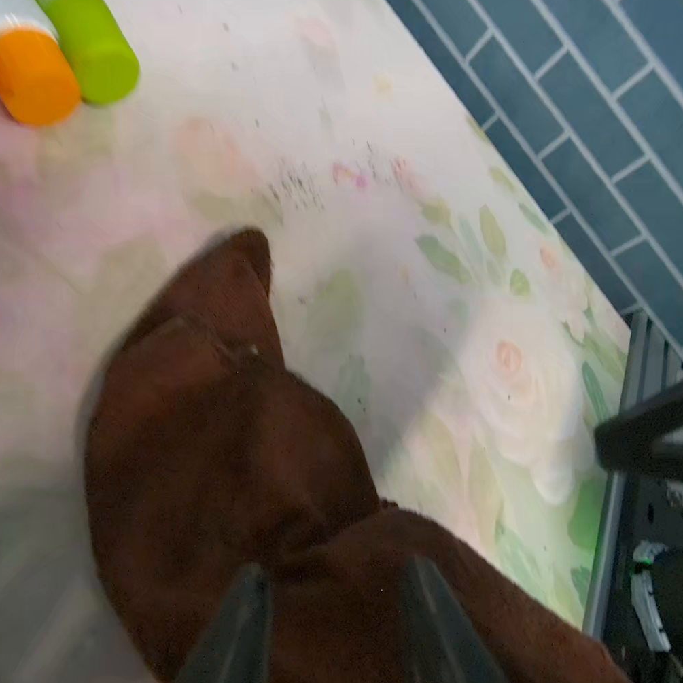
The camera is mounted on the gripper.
the brown cloth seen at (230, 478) depth (from camera) (centimetres): 15
fingertip-to-brown cloth lateral offset (centimetres): 4 left
